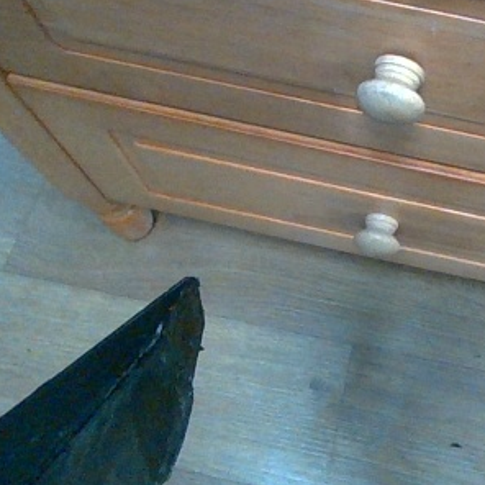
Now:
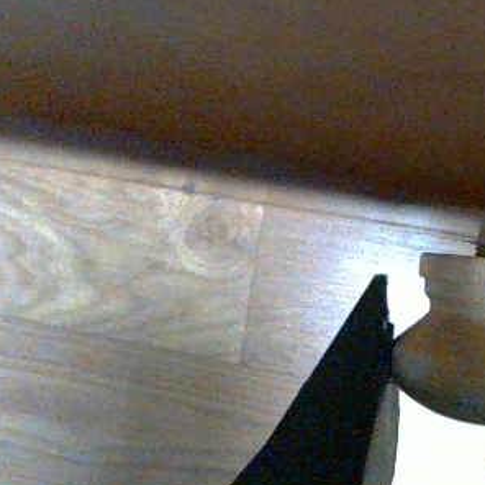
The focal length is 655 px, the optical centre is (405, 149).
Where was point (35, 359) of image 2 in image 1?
out of view
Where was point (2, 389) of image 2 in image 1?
out of view
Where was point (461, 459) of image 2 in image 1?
out of view
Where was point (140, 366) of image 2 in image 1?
out of view
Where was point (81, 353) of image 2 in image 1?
out of view
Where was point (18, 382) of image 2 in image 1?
out of view
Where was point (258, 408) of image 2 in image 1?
out of view
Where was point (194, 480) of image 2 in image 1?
out of view
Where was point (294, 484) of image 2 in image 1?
on the gripper
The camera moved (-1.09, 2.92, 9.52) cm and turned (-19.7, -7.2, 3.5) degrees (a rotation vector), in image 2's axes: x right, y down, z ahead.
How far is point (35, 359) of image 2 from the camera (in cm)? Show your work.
In image 1: out of view, so can't triangulate
Estimated depth ~ 42.2 cm
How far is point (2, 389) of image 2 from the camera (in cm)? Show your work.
In image 1: out of view, so can't triangulate
Estimated depth ~ 42.1 cm
